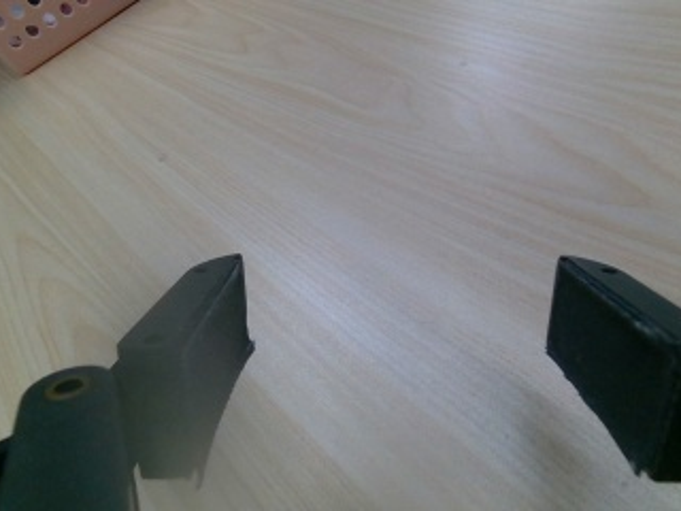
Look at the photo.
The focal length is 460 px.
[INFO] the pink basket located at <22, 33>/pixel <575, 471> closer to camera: Pixel <575, 471>
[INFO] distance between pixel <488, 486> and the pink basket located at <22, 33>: 42.9 cm
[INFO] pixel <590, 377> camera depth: 8.4 cm
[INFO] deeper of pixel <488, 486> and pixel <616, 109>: Pixel <616, 109>
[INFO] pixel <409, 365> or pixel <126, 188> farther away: Pixel <126, 188>
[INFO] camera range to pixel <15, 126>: 32.2 cm
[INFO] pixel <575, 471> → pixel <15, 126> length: 37.8 cm
